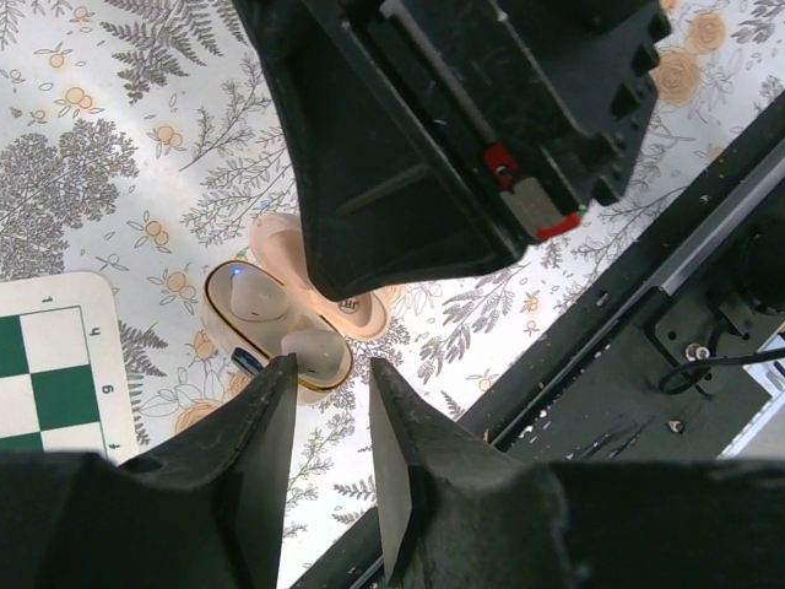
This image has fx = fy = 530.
Measured along the approach axis, the fingertips are short of the small white rounded charging case near column 280, row 325 by 1.5 centimetres.
